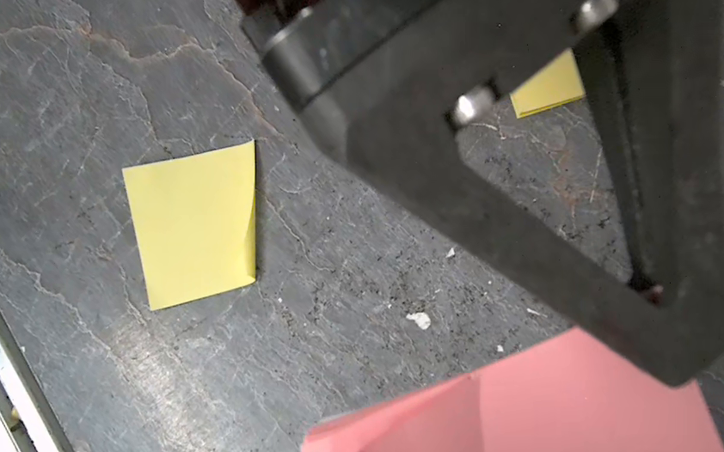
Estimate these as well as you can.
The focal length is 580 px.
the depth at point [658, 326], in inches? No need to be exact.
Roughly 4 in.
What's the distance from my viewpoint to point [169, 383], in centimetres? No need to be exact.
The camera is 32 cm from point [169, 383].
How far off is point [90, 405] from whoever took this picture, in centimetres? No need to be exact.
Approximately 32 cm.
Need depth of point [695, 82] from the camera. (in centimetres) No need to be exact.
The depth is 9 cm.
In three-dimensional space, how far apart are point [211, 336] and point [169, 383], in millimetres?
Roughly 32 mm.
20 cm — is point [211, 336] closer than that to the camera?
no
